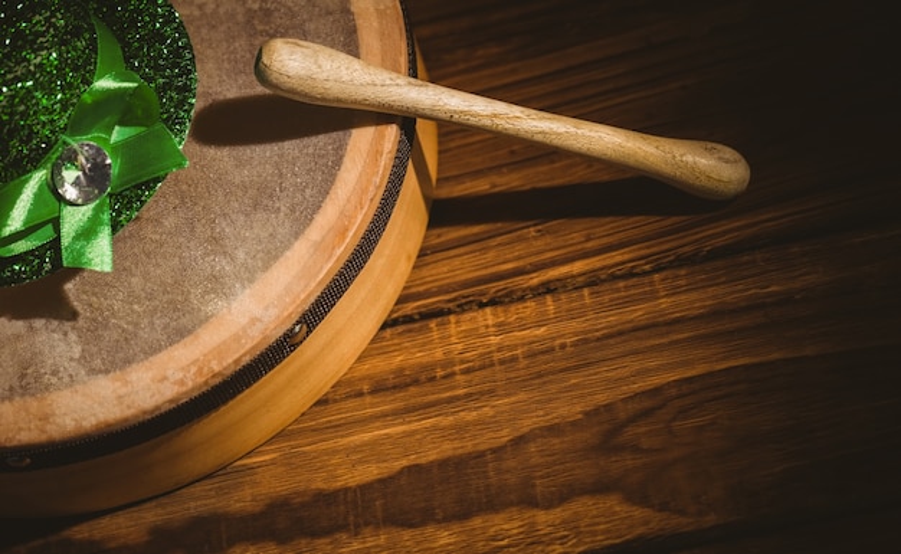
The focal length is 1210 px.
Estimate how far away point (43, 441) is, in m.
0.451
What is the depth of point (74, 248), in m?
0.449
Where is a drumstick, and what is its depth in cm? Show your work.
Pixel: (492, 117)
Opposite edges: (259, 61), (747, 177)
Apparent size = √((747 − 259)² + (177 − 61)²) = 502 px
Physical size ≈ 19.9 cm
Distance = focal length × physical size ÷ apparent size = 1210 × 19.9 ÷ 502 = 48.0 cm
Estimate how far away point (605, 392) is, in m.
0.534
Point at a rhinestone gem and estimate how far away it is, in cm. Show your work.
Pixel: (82, 173)
Opposite edges: (71, 203), (95, 144)
Apparent size = √((95 − 71)² + (203 − 144)²) = 64 px
Physical size ≈ 2.4 cm
Distance = focal length × physical size ÷ apparent size = 1210 × 2.4 ÷ 64 = 45.4 cm
